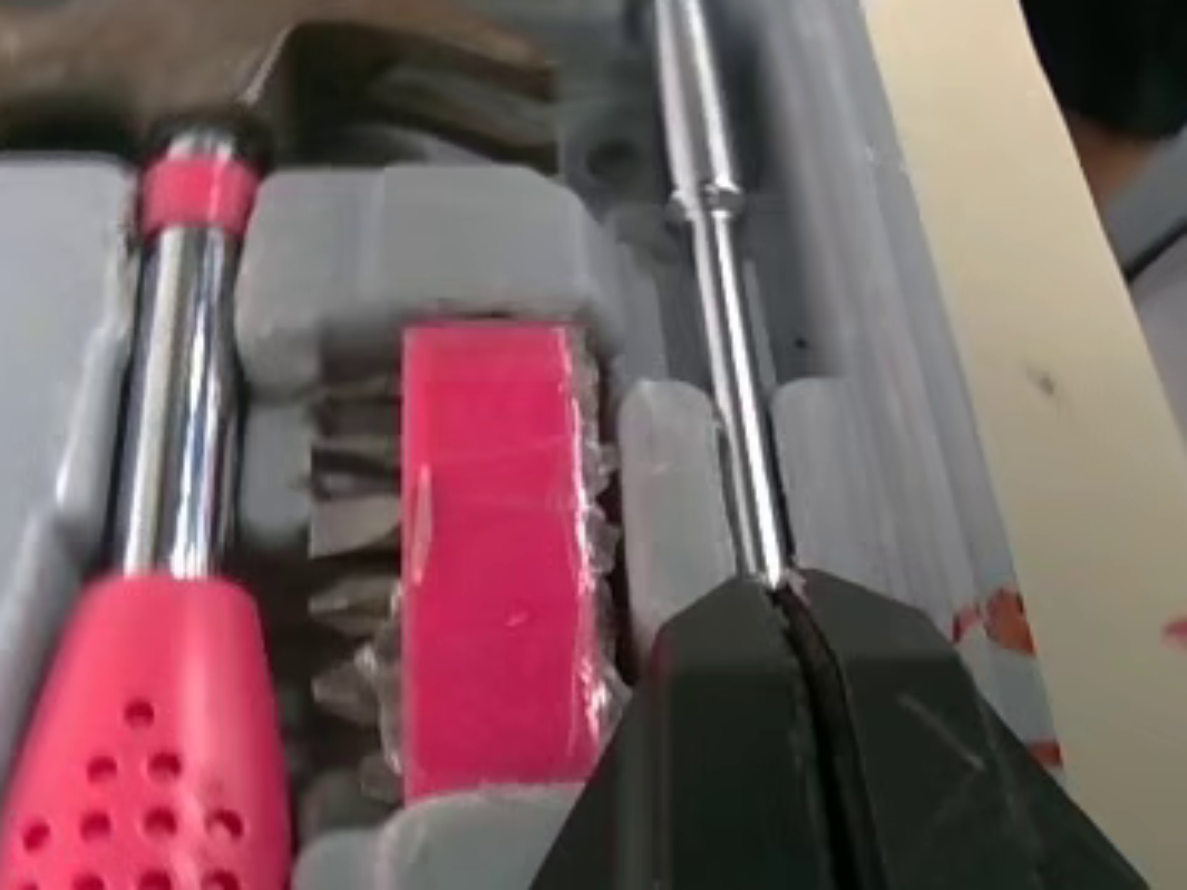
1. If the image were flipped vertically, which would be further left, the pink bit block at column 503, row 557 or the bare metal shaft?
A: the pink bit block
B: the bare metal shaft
A
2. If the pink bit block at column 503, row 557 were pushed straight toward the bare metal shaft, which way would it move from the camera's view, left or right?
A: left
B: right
B
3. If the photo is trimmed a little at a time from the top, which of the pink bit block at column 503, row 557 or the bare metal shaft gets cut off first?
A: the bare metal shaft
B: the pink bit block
A
